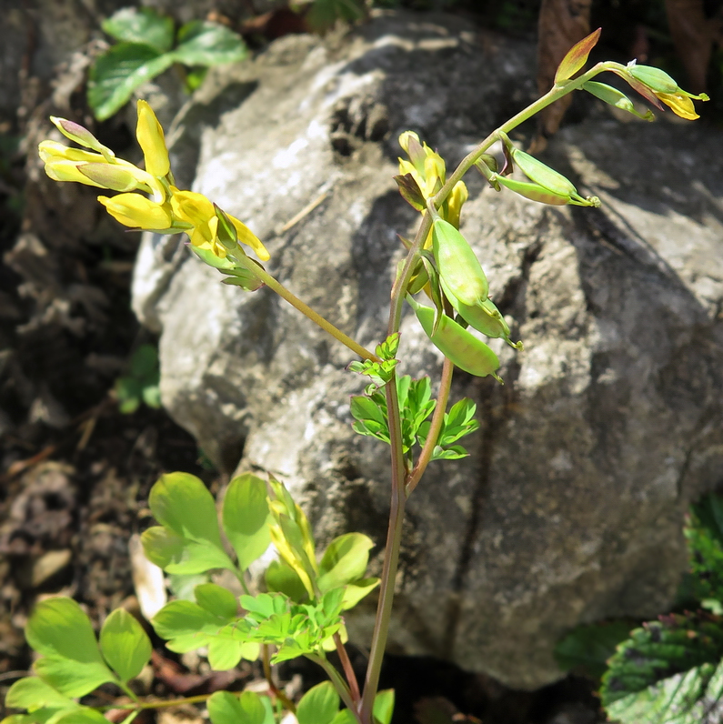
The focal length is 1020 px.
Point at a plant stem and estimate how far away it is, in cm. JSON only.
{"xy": [393, 398], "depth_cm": 15.9}
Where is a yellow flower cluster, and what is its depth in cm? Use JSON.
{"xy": [144, 182], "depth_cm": 14.6}
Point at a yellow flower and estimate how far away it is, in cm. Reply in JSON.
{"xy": [209, 224], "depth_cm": 14.7}
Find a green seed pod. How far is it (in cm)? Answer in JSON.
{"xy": [456, 343], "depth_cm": 13.9}
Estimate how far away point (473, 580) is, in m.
0.232
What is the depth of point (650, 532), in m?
0.235
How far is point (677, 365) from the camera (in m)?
0.225
